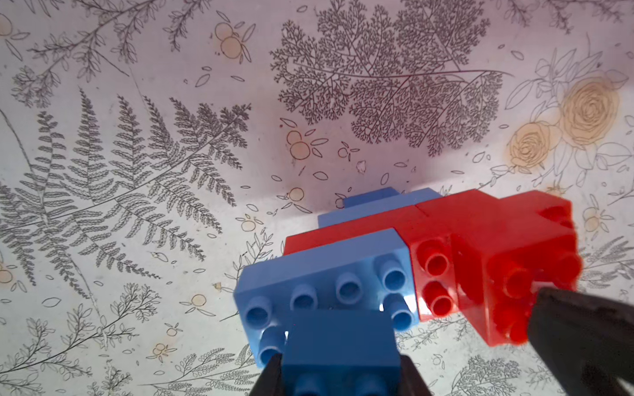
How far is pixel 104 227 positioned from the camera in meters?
0.171

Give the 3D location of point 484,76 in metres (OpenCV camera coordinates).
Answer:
(0.091, -0.062, 0.152)

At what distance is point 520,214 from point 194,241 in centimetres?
16.2

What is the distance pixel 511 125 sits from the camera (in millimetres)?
158

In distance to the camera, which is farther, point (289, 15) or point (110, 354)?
point (110, 354)

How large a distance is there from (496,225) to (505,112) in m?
0.092

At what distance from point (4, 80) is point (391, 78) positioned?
18.4cm

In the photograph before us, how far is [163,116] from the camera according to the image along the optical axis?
0.157 metres

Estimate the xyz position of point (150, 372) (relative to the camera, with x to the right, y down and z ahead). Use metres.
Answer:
(-0.104, 0.103, 0.197)

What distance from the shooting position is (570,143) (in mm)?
162

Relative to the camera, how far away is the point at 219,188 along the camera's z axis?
0.168 m

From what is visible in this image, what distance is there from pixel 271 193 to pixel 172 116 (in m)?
0.061

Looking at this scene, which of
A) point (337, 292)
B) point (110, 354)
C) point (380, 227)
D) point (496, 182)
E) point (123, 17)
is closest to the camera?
point (337, 292)

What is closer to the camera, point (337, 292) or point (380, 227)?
point (337, 292)

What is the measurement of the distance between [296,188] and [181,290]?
9.0cm

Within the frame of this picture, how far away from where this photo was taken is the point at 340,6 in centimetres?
14.5

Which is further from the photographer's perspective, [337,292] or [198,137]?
[198,137]

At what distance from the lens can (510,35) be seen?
147 millimetres

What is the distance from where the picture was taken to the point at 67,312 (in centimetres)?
18.4

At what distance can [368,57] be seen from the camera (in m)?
0.151

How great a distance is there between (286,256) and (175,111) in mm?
96

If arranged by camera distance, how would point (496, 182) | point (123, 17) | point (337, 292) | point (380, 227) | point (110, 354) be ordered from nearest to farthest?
point (337, 292) < point (380, 227) < point (123, 17) < point (496, 182) < point (110, 354)

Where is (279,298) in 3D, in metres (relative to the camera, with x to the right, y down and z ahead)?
(-0.012, 0.032, 0.103)
